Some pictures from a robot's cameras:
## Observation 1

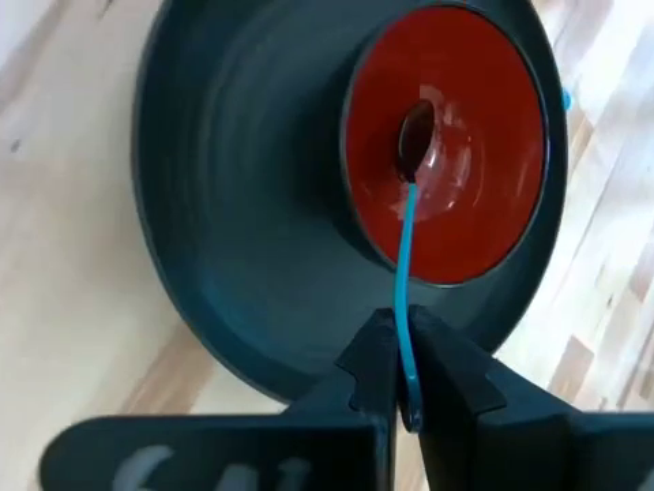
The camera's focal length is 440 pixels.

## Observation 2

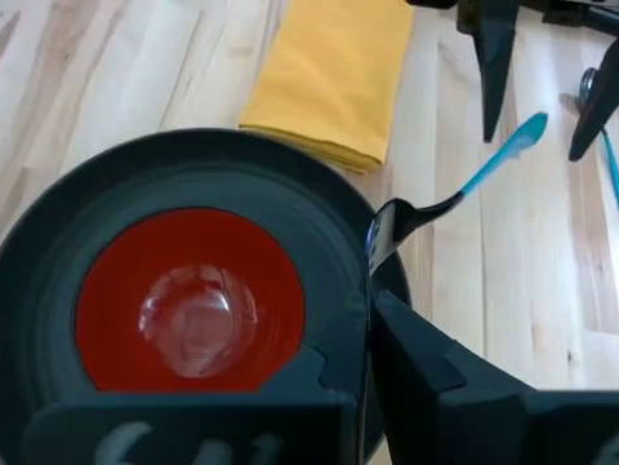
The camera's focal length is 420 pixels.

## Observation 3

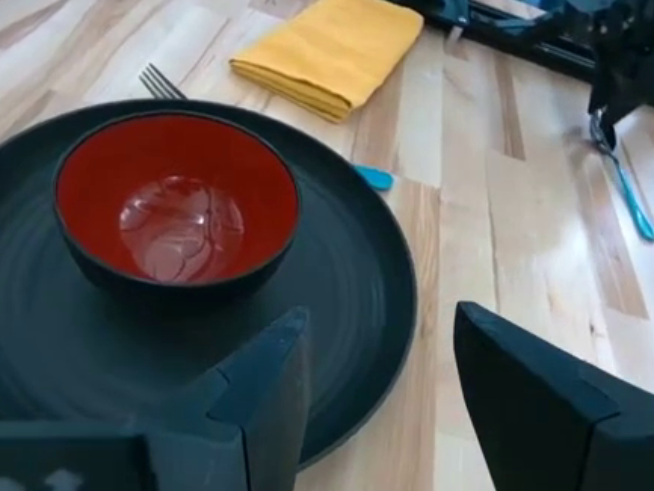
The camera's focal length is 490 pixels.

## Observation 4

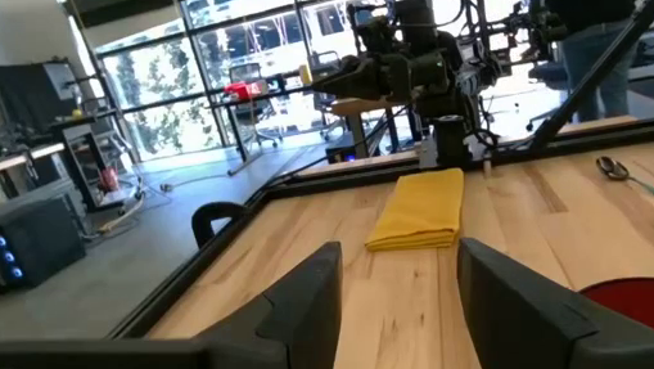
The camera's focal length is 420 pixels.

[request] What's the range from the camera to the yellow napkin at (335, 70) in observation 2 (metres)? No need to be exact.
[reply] About 0.36 m.
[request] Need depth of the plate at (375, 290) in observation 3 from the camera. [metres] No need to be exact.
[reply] Maybe 0.30 m.
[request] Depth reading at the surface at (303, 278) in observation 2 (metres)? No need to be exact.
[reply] 0.29 m, roughly.
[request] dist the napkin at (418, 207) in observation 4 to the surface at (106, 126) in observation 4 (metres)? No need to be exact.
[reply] roughly 4.69 m
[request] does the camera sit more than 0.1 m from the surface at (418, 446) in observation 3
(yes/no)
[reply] yes
